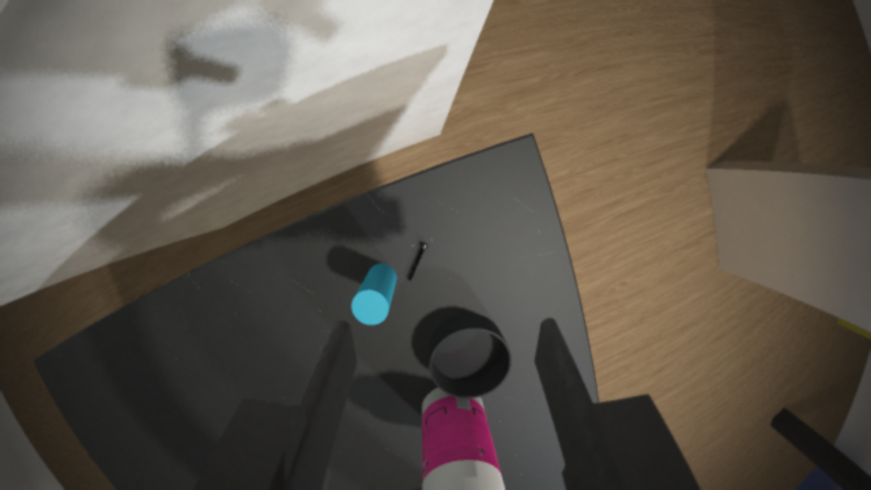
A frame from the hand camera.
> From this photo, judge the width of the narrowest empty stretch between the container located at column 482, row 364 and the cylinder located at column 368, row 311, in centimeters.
4.1 centimetres
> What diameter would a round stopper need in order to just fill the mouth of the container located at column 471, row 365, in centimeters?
5.1 centimetres
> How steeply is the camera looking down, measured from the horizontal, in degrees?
79 degrees
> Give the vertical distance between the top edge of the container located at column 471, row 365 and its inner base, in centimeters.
2.1 centimetres
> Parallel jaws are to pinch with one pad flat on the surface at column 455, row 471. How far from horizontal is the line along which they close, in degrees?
0 degrees
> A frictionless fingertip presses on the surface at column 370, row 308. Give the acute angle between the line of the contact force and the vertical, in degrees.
0 degrees
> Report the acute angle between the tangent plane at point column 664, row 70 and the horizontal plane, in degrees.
0 degrees
